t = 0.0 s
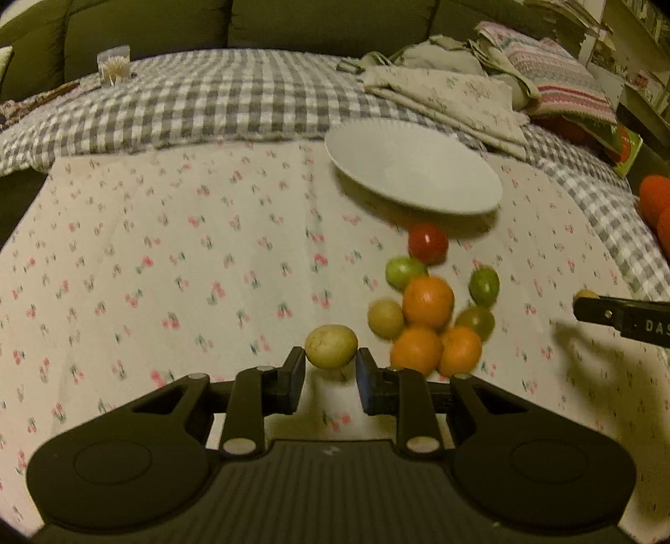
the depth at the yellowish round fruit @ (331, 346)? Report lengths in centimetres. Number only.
14.4
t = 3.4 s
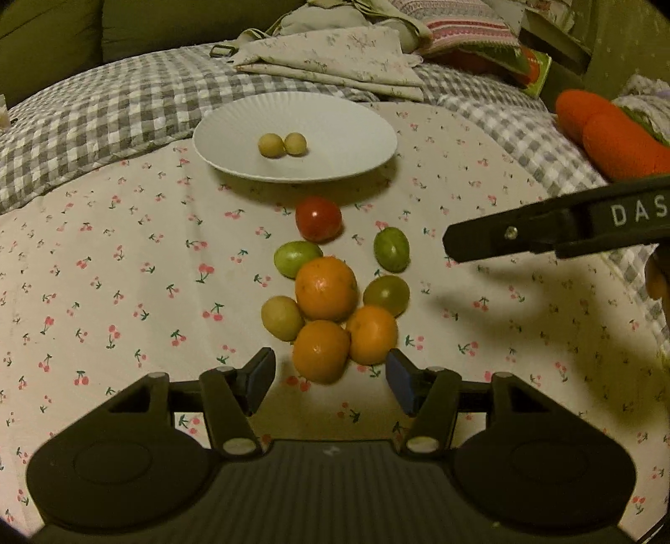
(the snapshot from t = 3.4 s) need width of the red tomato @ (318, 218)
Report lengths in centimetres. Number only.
3.7
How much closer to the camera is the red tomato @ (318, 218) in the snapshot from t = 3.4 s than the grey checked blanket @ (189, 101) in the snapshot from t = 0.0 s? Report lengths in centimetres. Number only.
10.8
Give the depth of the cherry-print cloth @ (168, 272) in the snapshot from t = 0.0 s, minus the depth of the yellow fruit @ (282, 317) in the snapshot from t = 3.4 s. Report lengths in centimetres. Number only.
4.6
